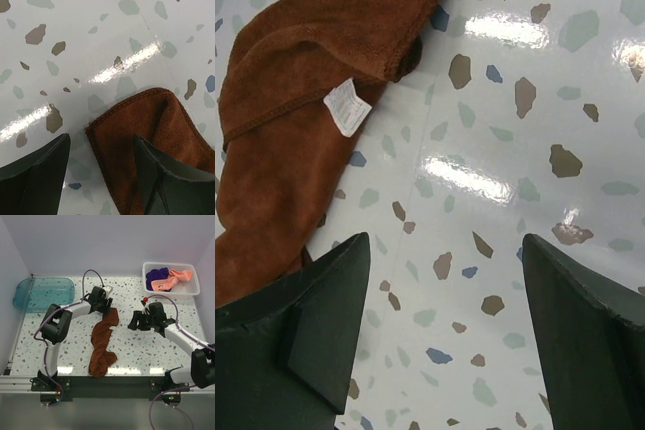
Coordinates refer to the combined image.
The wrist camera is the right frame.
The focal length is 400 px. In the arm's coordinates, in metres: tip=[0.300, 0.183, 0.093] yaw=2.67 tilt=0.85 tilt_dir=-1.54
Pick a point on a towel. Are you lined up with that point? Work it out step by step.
Towel: pixel (311, 60)
Going straight down, the gripper lands at: (517, 207)
Error right in the picture ≈ -0.125 m
Error up in the picture ≈ 0.085 m
Picture right, in the arm's axes = (cos(yaw), sin(yaw)) = (cos(2.67), sin(2.67)) = (-0.891, 0.454)
Picture up, in the arm's axes = (-sin(yaw), cos(yaw)) = (-0.454, -0.891)
Move = error right * picture right + error up * picture up = -0.125 * (-0.891, 0.454) + 0.085 * (-0.454, -0.891) = (0.073, -0.132) m
Target = tip + move = (0.300, 0.183) + (0.073, -0.132) = (0.373, 0.051) m
Length of the move = sqrt(0.073^2 + (-0.132)^2) = 0.151 m
Lined up (within 0.02 m)? 0.151 >= 0.02, so no
